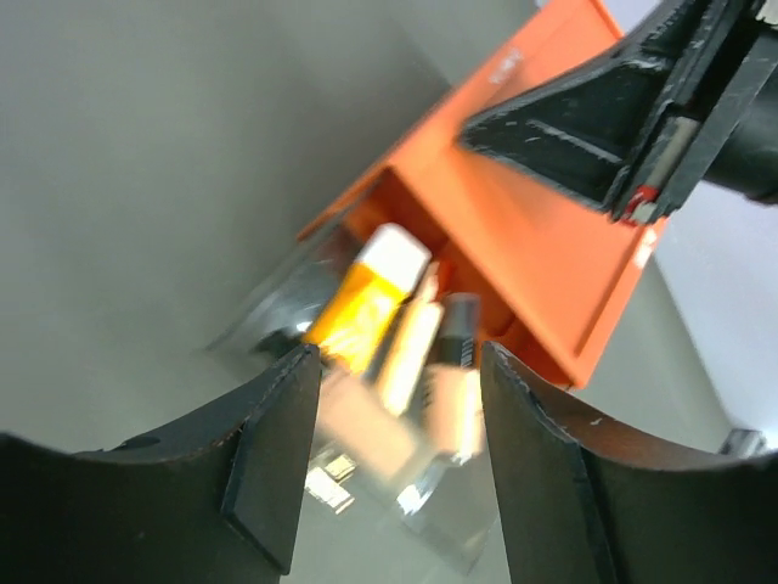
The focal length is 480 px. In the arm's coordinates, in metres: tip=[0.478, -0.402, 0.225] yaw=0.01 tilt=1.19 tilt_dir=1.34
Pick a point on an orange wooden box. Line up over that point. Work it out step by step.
Orange wooden box: at (552, 268)
Where the gripper would land: (251, 385)
Error right in the picture ≈ 0.130 m
Error up in the picture ≈ 0.062 m
Picture right, in the arm's axes = (cos(yaw), sin(yaw)) = (cos(0.01), sin(0.01)) = (1.000, 0.010)
Picture up, in the arm's axes = (-sin(yaw), cos(yaw)) = (-0.010, 1.000)
Move = error right × picture right + error up × picture up = 0.130 × (1.000, 0.010) + 0.062 × (-0.010, 1.000) = (0.129, 0.063) m
Target = tip + move = (0.478, -0.402) + (0.129, 0.063) = (0.607, -0.339) m
Length of the move = √(0.129² + 0.063²) = 0.144 m
Lined up before the move (within 0.02 m)? 0.144 ≥ 0.02, so no
